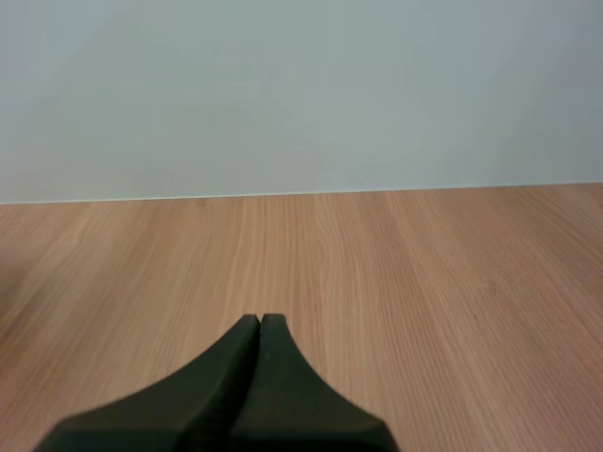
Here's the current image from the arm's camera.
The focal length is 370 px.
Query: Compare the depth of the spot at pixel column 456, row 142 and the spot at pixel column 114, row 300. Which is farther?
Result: The spot at pixel column 456, row 142.
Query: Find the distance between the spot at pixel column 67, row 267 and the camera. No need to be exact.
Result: Approx. 13 inches.
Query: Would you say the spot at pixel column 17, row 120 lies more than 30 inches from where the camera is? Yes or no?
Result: No.
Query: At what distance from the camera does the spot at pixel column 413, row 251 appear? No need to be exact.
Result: Approx. 13 inches.
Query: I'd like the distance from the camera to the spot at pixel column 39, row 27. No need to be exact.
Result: Approx. 13 inches.
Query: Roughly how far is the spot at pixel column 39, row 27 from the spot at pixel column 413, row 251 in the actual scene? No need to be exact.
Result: Approx. 15 inches.
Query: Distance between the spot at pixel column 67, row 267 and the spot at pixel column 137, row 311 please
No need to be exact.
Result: Approx. 4 inches.
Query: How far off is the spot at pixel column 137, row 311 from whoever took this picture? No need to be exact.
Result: Approx. 11 inches.
